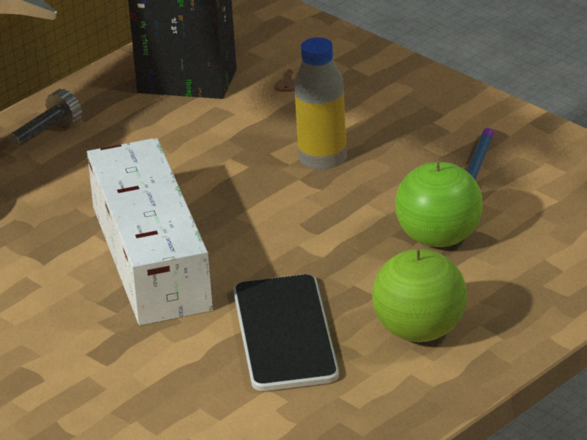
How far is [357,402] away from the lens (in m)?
2.295

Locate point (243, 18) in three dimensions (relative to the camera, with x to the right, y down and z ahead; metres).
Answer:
(-0.053, -0.213, 2.847)

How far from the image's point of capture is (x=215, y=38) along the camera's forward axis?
8.776ft

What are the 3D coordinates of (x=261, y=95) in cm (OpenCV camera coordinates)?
(-3.2, -12.6, 271.7)

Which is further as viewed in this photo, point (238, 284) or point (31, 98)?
point (31, 98)

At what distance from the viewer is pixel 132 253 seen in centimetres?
238.2

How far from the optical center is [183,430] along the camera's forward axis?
227.5cm

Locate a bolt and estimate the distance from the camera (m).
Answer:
[55,112], 2.664 m

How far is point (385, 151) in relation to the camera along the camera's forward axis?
261.9 centimetres

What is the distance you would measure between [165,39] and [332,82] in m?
0.220

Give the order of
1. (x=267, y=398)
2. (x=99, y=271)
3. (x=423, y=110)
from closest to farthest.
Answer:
(x=267, y=398)
(x=99, y=271)
(x=423, y=110)

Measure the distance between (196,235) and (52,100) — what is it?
341mm

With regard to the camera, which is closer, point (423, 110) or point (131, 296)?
point (131, 296)

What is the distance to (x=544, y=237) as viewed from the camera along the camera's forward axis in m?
2.483

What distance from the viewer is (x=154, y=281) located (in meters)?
2.380

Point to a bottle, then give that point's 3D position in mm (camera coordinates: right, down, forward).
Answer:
(320, 107), at (25, -107, 2558)

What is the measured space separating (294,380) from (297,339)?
0.058 m

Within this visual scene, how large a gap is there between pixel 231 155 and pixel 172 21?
0.154 m

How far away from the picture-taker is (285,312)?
239.4 cm
